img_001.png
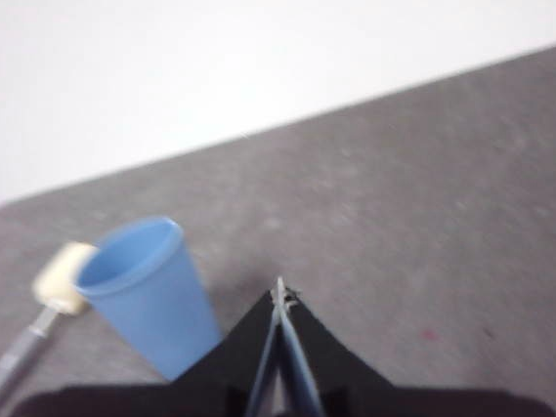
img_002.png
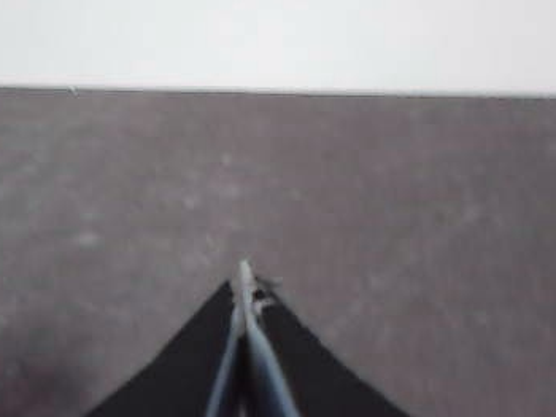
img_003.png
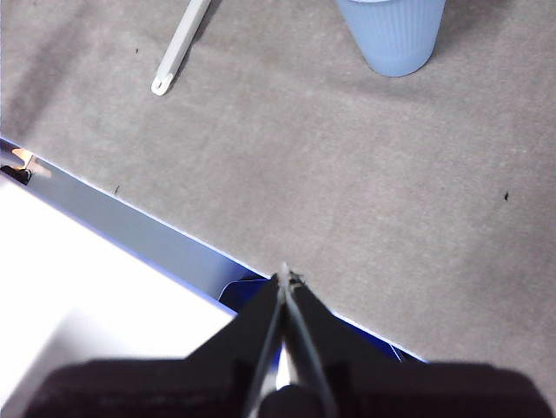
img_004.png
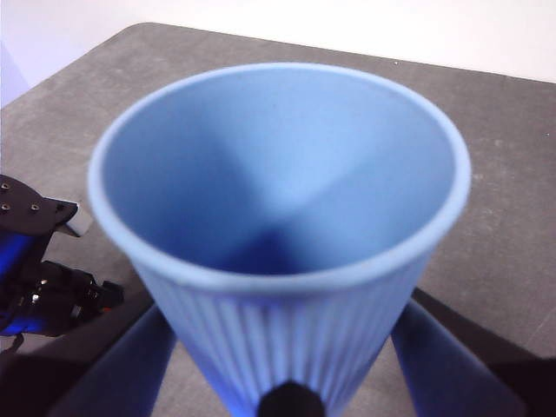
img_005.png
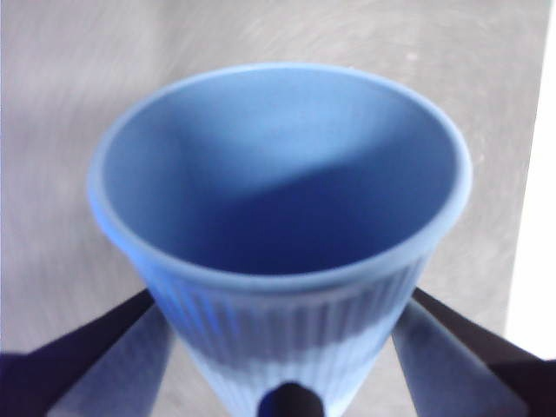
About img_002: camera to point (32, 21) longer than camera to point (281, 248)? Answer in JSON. {"value": true}
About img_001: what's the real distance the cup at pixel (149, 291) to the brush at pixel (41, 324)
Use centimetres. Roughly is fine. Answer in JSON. {"value_cm": 24}
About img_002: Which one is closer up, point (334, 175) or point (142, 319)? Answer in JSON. {"value": "point (142, 319)"}
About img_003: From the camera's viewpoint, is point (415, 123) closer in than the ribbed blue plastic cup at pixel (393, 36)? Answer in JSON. {"value": false}
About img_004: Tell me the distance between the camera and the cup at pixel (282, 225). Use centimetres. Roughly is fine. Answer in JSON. {"value_cm": 14}
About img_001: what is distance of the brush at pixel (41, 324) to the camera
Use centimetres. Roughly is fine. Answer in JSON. {"value_cm": 46}
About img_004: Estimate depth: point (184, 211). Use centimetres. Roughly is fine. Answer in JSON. {"value_cm": 11}
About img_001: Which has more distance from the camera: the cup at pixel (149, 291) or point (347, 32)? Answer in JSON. {"value": "point (347, 32)"}
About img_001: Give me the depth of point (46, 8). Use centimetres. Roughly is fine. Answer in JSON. {"value_cm": 74}
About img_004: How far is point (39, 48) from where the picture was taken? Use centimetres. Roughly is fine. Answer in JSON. {"value_cm": 118}
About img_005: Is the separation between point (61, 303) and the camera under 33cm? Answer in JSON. {"value": true}
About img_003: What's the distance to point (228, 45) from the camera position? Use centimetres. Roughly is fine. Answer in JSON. {"value_cm": 39}
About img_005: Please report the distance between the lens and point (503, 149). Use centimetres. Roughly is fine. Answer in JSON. {"value_cm": 56}
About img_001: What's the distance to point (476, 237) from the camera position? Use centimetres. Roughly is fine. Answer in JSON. {"value_cm": 36}
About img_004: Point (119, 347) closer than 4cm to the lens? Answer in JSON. {"value": false}
